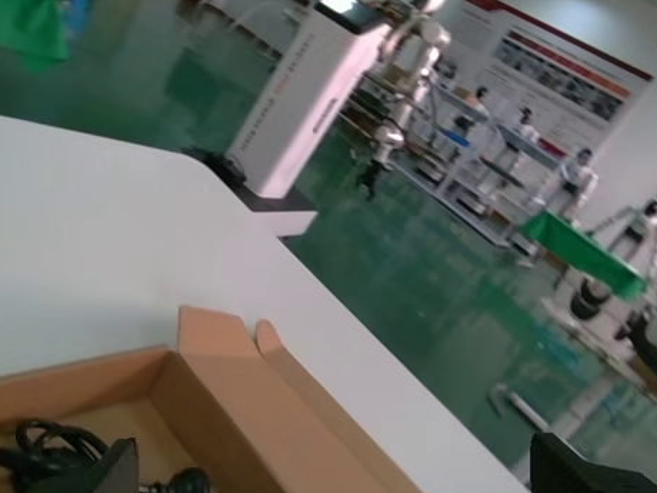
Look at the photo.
**Not the pixel distance, the real one: how far is the spot at 366,302 from the squarer box seen at 240,422? Tell me briefly.**
~2.49 meters

**For this image, determine the depth of the squarer box seen at 240,422. Tell me briefly.**
Around 0.45 meters.

**Depth estimate for the spot at 439,350, please. Tell me briefly.**
Close to 2.86 meters.

**From the camera, how far is the spot at 279,300? Tell me briefly.**
Estimated at 0.76 meters.

**Can you measure the spot at 279,300 to the spot at 19,17? Tell me briefly.**
I get 1.33 meters.

**Judge whether the spot at 524,5 lies more than 3 meters away from the camera. Write 1 for yes and 0 for no.**
1

